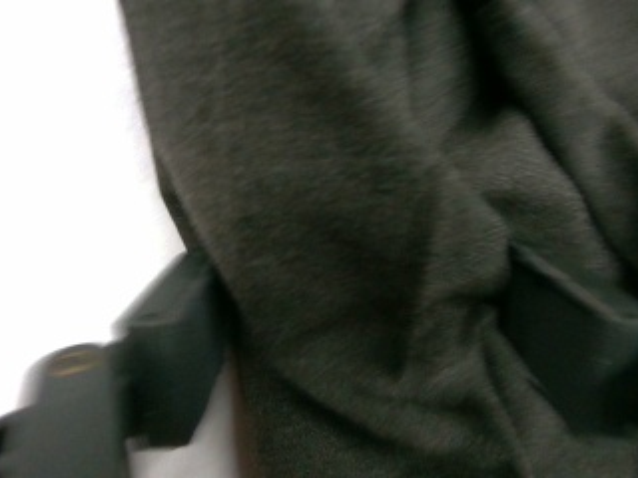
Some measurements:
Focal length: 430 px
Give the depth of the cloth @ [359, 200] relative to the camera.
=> 0.096 m
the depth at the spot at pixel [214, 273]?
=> 0.097 m
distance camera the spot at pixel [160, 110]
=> 0.108 m
